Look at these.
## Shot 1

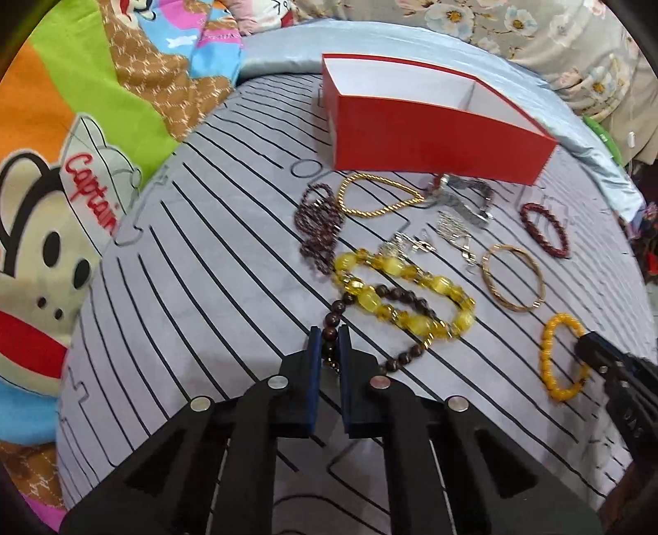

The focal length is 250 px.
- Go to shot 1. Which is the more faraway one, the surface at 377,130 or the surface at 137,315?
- The surface at 377,130.
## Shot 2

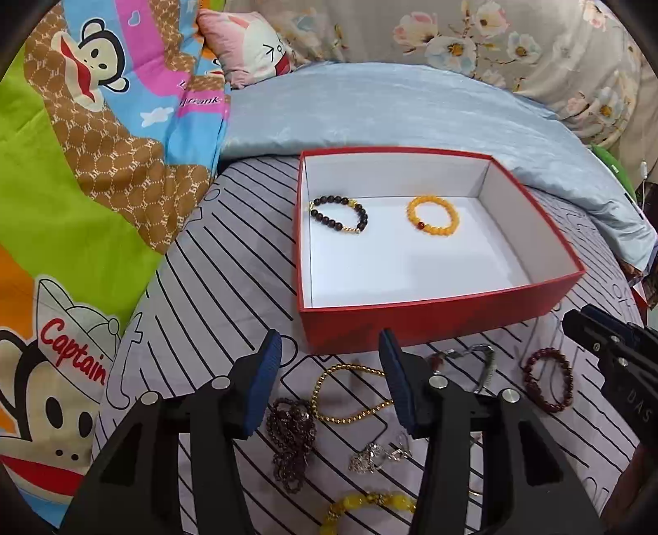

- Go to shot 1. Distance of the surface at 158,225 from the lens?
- Around 162 mm.
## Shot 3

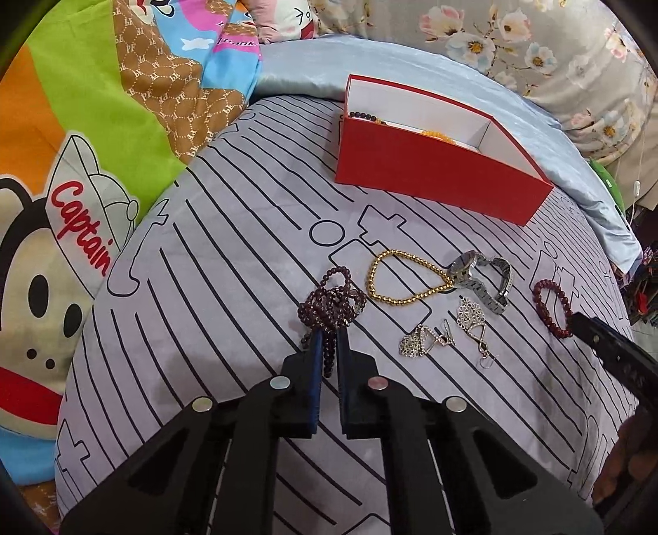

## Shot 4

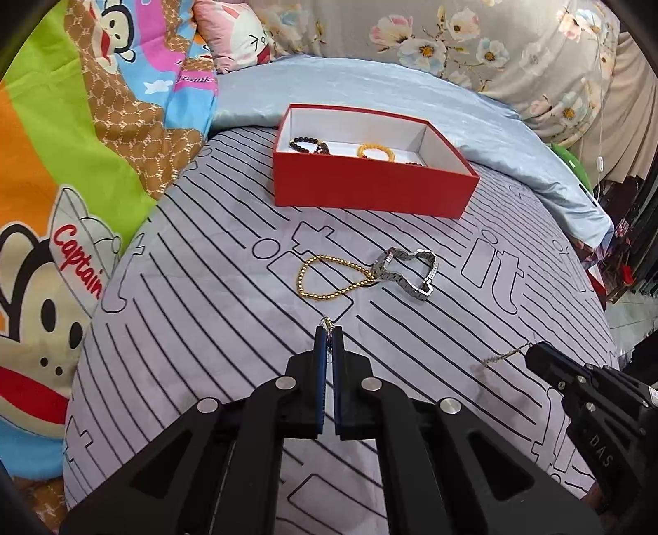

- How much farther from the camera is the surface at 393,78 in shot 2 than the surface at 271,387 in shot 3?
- 581 mm.
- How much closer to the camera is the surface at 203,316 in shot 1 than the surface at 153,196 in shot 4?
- 176 mm.
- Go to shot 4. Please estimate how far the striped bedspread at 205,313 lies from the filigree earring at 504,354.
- Around 262 mm.
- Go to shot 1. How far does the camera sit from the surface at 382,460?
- Around 95 mm.
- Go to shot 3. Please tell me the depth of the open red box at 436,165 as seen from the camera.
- Around 190 mm.
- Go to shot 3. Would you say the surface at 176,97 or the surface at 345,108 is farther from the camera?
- The surface at 176,97.
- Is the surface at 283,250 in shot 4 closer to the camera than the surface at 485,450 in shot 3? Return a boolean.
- False
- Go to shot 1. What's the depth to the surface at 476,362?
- Around 120 mm.
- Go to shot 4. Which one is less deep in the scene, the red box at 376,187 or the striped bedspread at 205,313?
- The striped bedspread.
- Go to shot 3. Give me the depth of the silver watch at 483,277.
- Around 182 mm.
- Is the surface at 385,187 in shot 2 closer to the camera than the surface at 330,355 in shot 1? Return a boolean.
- False
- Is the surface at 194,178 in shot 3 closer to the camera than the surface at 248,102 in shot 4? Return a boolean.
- True
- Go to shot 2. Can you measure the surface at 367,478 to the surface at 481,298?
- Around 131 mm.
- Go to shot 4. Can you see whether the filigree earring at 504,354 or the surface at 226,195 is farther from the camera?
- The surface at 226,195.
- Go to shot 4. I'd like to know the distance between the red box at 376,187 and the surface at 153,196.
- Around 321 mm.
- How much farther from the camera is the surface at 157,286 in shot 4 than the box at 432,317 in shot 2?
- 51 mm.
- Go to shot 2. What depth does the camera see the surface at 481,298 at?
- Around 125 mm.
